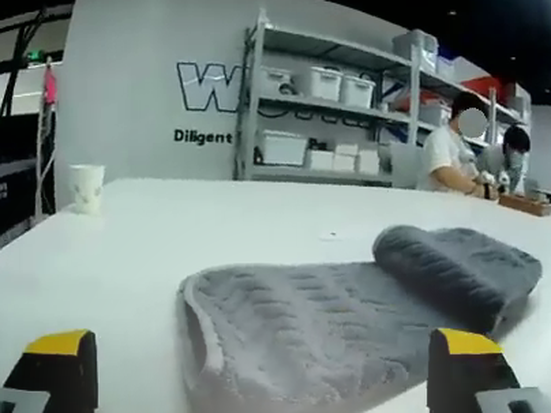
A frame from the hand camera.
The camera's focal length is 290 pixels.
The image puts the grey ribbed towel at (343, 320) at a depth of 19.3 centimetres.
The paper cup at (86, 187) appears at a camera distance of 43.2 centimetres.
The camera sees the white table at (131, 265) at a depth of 28.5 centimetres.
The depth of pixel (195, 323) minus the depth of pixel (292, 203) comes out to -48.6 centimetres.
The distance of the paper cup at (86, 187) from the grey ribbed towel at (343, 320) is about 46.5 centimetres.
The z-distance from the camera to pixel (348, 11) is 263.4 centimetres.
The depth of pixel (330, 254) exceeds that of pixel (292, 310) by 17.6 centimetres.
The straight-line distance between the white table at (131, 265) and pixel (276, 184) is 72.3 centimetres.
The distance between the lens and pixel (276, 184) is 97.6 centimetres.
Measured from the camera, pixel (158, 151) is 240.4 centimetres away.
